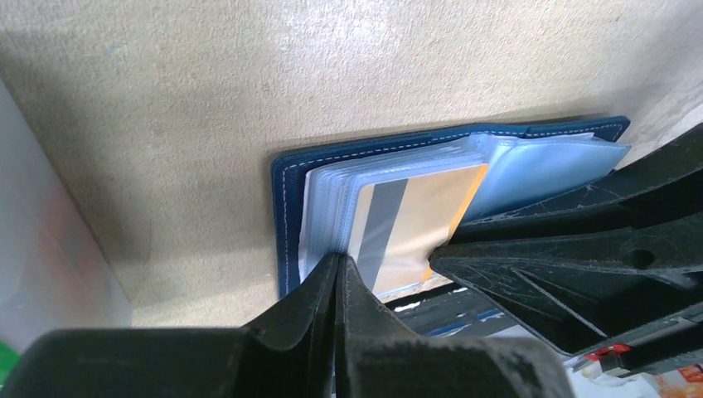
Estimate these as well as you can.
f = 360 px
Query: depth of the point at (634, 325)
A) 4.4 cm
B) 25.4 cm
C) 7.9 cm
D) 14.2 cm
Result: D
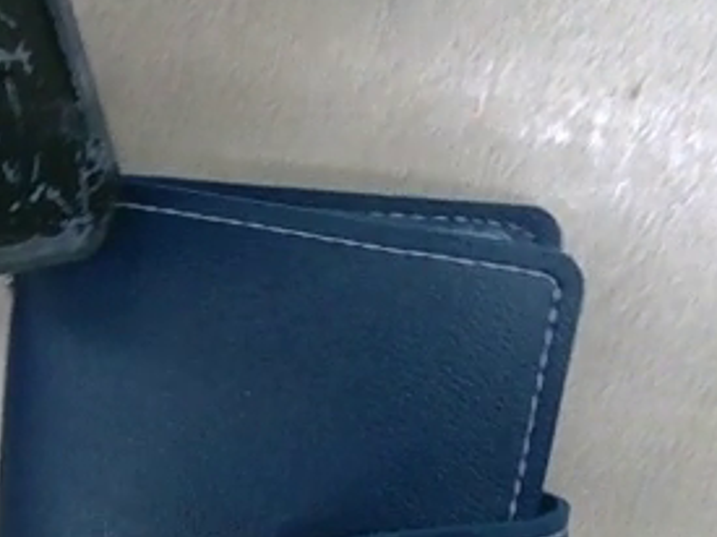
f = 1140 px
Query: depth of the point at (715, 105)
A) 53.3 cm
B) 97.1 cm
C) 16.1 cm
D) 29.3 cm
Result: C
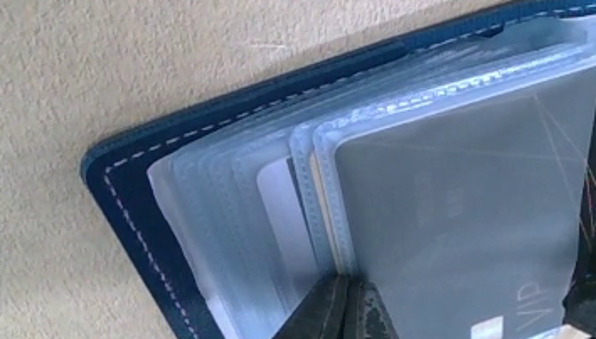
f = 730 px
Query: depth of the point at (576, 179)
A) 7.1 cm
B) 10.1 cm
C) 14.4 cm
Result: C
